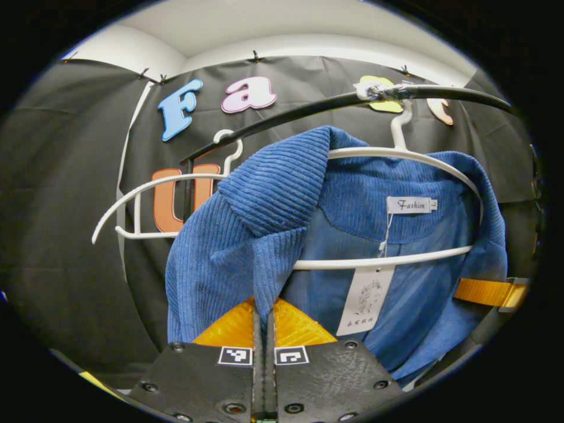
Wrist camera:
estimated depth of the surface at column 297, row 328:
8.5 centimeters
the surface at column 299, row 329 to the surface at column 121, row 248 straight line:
80.9 centimeters
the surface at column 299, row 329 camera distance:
8.3 centimeters
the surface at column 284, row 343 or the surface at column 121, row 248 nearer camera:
the surface at column 284, row 343
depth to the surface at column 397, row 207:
12.9 centimeters
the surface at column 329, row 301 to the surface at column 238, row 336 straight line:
8.6 centimeters
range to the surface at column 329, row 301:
13.5 centimeters
